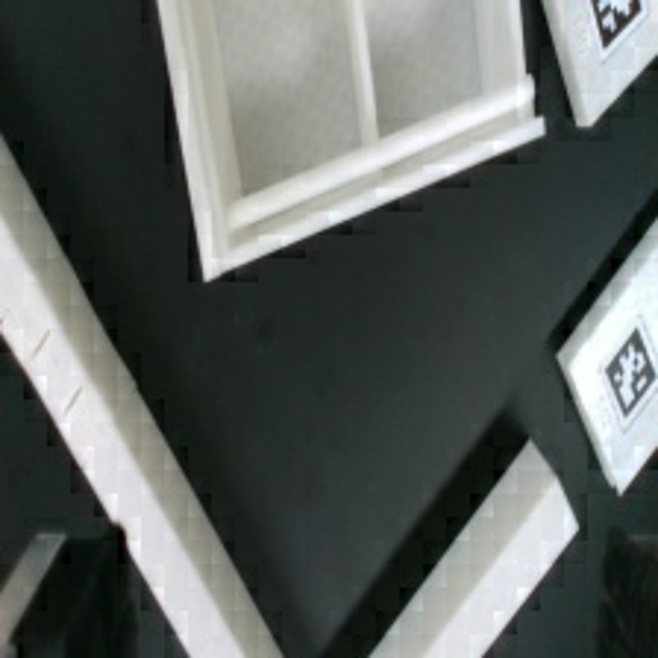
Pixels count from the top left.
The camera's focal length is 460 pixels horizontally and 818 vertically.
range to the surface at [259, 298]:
24.2 cm.
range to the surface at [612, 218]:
24.5 cm.
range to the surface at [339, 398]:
25.0 cm.
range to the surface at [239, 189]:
22.7 cm.
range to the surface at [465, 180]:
24.0 cm.
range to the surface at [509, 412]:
25.5 cm.
